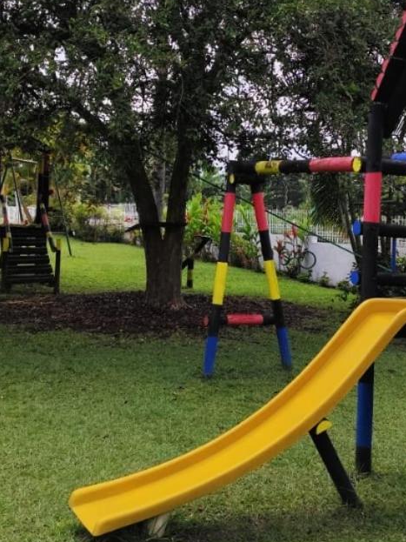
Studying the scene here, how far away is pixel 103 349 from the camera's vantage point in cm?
812

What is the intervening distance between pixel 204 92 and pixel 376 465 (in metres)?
4.38

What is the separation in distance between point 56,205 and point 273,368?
16.5m

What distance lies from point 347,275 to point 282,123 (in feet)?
23.4

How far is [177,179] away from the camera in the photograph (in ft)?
33.7

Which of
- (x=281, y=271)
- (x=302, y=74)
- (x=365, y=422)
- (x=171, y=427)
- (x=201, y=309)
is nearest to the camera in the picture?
(x=365, y=422)

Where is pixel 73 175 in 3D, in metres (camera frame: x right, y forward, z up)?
(-2.84, 16.72, 2.12)

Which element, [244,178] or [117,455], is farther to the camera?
[244,178]

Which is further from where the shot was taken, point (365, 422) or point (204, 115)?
point (204, 115)

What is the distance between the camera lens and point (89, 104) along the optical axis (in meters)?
7.47

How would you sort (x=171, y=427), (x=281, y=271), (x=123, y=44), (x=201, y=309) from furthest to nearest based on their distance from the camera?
(x=281, y=271) → (x=201, y=309) → (x=123, y=44) → (x=171, y=427)

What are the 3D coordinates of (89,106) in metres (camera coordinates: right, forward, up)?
(-1.12, 7.48, 1.63)

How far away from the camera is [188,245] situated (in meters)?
19.1

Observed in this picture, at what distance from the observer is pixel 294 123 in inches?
321

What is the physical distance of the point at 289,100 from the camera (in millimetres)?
8287

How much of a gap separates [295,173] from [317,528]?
3302 millimetres

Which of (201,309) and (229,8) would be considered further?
(201,309)

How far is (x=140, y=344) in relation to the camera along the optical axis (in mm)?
8458

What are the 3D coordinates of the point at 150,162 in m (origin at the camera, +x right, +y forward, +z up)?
(-0.93, 13.50, 1.95)

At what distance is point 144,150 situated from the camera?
9419 millimetres

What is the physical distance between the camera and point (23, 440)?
16.6 ft

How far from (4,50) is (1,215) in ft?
25.3

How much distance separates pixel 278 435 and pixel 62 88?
4927 millimetres
